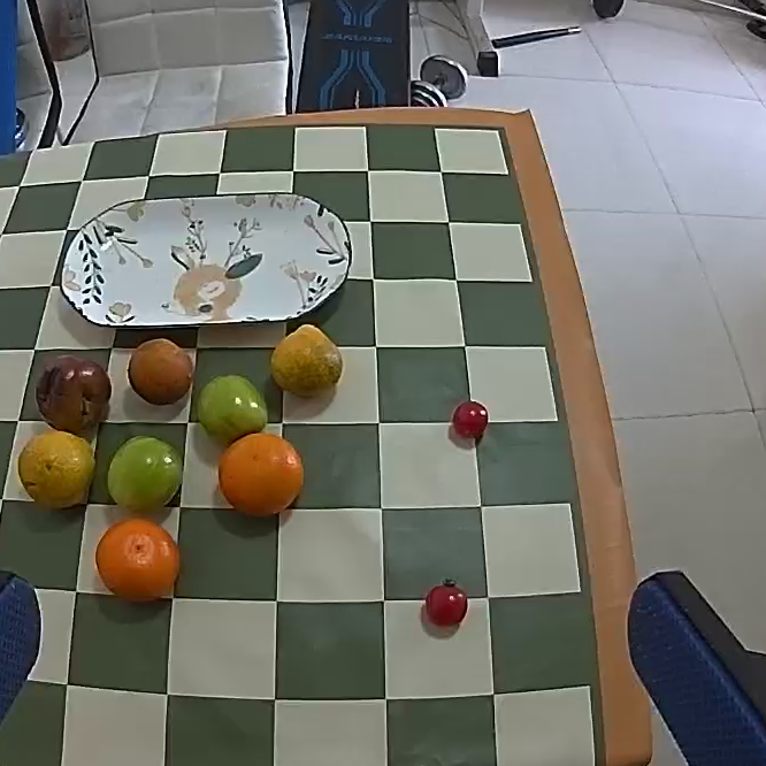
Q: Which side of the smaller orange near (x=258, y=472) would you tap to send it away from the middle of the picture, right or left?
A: right
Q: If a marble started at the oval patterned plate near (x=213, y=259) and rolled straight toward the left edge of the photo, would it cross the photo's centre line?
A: no
